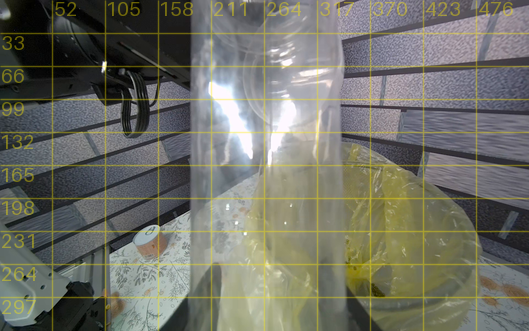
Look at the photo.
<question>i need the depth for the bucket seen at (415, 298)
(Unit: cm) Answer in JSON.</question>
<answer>{"result_cm": 14}</answer>
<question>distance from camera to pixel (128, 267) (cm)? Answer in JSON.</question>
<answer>{"result_cm": 55}</answer>
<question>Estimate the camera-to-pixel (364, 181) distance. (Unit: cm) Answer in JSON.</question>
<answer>{"result_cm": 33}</answer>
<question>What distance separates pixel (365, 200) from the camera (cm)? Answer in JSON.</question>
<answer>{"result_cm": 33}</answer>
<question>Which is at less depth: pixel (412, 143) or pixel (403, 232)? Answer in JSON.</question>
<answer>{"result": "pixel (403, 232)"}</answer>
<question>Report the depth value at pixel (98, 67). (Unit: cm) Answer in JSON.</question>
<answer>{"result_cm": 15}</answer>
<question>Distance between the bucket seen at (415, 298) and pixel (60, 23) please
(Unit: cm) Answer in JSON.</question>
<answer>{"result_cm": 32}</answer>
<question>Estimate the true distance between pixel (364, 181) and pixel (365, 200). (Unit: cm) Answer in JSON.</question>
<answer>{"result_cm": 3}</answer>
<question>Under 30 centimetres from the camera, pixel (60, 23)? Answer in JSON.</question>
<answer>{"result": true}</answer>
